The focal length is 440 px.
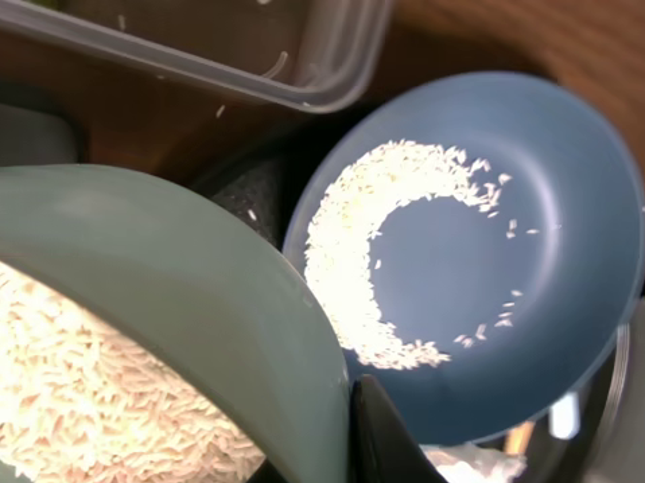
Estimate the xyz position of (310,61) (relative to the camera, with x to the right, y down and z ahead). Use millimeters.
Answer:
(-6, -93, 225)

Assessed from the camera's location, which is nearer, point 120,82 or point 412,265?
point 120,82

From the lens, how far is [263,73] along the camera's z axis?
0.228 metres

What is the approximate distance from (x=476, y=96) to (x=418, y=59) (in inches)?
2.00

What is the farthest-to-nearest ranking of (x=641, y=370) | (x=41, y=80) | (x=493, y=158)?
(x=641, y=370), (x=493, y=158), (x=41, y=80)

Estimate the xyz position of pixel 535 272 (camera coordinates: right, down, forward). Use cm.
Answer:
(13.5, 2.0, 27.0)

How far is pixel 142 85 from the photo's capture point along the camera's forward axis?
21.9 cm

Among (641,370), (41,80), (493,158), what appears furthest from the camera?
(641,370)

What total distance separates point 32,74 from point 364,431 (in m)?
0.224

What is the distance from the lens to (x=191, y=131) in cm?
22.8

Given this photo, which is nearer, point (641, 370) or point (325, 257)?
point (325, 257)

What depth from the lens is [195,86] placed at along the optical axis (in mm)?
224

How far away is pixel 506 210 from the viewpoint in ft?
0.850

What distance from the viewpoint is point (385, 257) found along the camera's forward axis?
25.5 centimetres

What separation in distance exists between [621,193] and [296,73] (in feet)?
0.602

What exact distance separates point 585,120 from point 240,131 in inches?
6.90

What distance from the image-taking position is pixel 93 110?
21.6 cm

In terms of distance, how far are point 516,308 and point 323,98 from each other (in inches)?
7.93

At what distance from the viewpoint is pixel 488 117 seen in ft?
0.748

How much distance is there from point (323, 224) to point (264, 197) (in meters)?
0.035

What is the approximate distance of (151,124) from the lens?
0.732 feet

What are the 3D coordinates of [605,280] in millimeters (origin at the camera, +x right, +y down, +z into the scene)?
(164, 23, 244)
